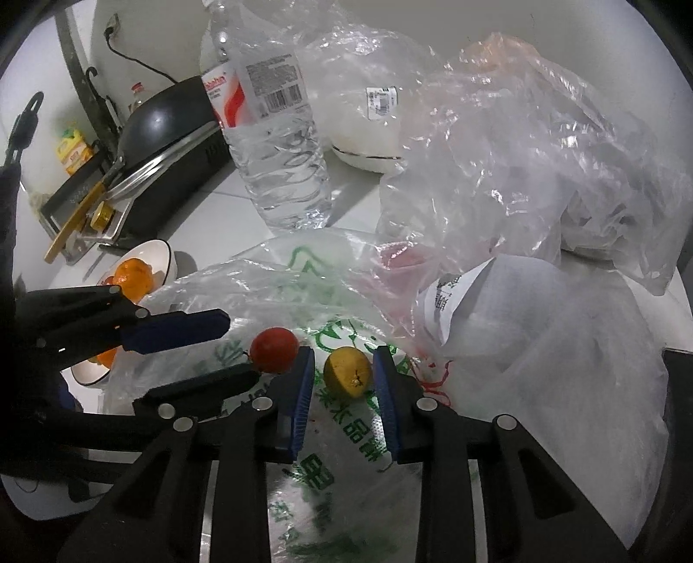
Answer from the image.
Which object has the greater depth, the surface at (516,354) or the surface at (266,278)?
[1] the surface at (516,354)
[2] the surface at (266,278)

2

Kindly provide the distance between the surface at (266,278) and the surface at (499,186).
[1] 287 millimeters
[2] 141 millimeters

2

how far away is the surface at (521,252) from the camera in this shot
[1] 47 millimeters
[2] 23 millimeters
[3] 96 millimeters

3

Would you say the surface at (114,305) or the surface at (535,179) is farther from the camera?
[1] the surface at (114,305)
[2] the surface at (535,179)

1

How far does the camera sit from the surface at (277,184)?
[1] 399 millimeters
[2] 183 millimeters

2

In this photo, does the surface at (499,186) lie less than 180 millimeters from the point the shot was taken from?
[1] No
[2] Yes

2

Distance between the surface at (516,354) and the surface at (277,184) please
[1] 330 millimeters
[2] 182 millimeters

2

